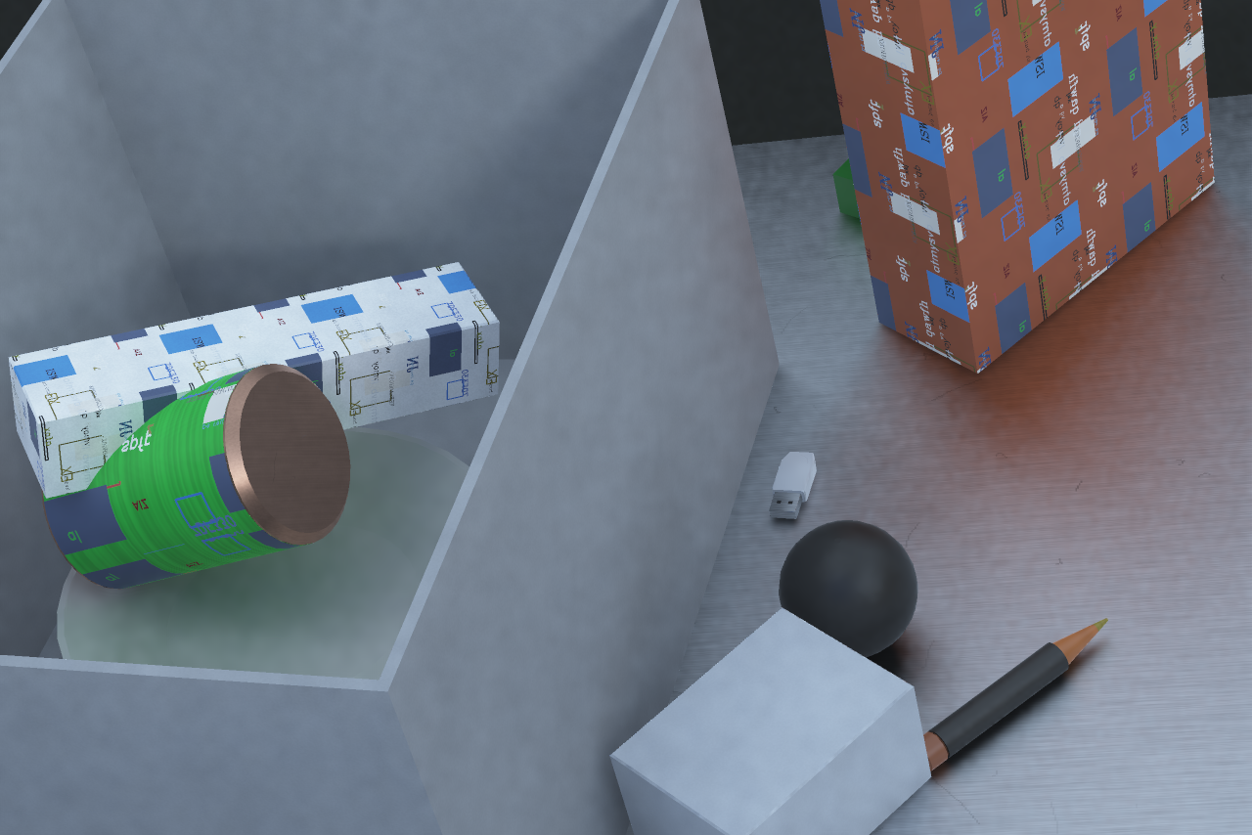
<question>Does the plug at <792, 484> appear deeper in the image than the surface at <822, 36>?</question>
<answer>no</answer>
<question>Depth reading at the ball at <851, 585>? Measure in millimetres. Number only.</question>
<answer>1098</answer>
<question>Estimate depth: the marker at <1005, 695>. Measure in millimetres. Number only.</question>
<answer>1089</answer>
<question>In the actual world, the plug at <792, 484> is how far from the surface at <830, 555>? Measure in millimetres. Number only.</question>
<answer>110</answer>
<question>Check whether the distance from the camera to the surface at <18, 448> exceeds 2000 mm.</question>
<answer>no</answer>
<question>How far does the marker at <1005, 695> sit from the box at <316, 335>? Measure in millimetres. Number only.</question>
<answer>316</answer>
